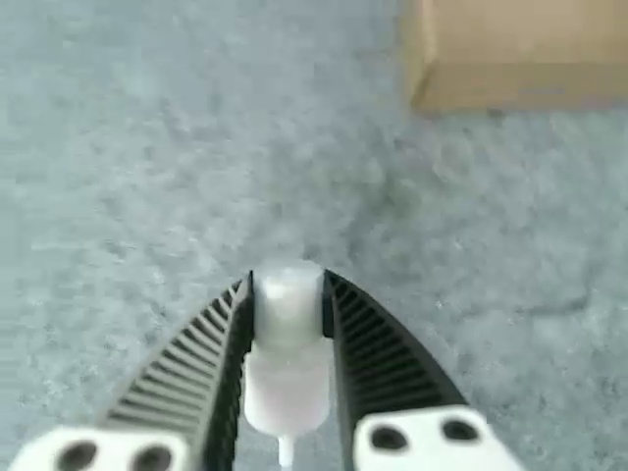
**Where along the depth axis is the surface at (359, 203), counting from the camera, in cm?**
22.6 centimeters

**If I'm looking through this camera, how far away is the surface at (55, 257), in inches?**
9.5 inches

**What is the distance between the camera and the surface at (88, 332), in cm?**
22.7 centimeters

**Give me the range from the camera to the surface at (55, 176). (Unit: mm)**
286 millimeters

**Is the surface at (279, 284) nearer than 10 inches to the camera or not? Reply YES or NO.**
YES

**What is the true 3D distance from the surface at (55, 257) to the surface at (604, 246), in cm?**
28.5 centimeters

